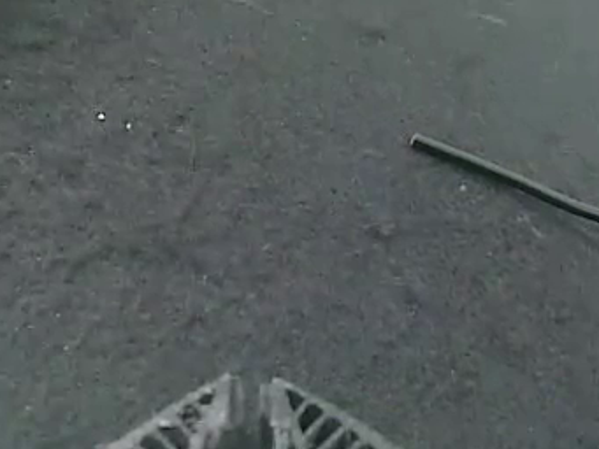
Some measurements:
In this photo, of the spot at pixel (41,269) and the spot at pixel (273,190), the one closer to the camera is the spot at pixel (41,269).
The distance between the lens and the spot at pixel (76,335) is 19.2 cm.
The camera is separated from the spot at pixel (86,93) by 23.2 cm.
